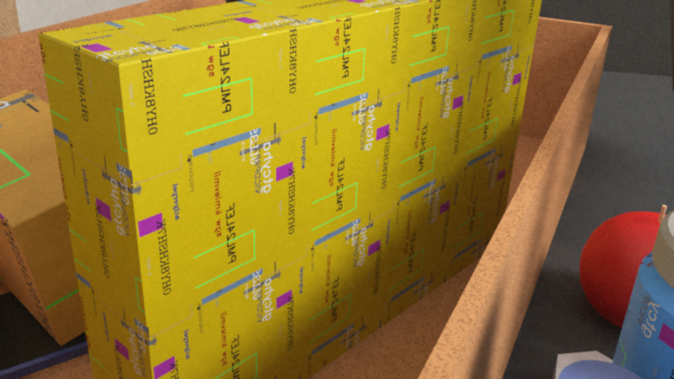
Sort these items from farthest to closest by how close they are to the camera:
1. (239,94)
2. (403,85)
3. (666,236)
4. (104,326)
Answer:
(403,85) > (104,326) > (239,94) > (666,236)

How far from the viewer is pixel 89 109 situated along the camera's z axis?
0.236 meters

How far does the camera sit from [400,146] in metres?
0.349

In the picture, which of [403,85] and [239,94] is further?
[403,85]

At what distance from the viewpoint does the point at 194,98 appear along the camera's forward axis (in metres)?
0.240

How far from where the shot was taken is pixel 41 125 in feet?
1.263

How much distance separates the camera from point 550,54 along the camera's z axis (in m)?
0.641

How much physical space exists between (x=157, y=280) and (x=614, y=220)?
27.6 centimetres

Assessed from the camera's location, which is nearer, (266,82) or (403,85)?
(266,82)

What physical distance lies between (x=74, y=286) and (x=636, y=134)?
0.581 m

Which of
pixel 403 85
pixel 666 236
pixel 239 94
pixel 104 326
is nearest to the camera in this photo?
pixel 666 236

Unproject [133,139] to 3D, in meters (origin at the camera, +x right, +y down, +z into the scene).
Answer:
(-0.068, -0.017, 0.227)

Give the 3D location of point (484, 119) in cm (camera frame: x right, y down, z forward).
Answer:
(8.9, -4.2, 40.9)

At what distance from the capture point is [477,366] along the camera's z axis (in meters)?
0.252

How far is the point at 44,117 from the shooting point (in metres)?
0.393

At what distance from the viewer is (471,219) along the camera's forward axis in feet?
1.447

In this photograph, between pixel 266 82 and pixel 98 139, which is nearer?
pixel 98 139

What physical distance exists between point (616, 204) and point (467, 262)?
0.591 feet

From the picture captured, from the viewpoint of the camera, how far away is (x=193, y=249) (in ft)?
0.867

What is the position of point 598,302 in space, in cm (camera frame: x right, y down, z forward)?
(15.3, 6.6, 39.7)

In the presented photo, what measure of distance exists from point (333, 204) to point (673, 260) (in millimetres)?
153

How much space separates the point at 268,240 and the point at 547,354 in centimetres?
19.0

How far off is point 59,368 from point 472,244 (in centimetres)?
26.3
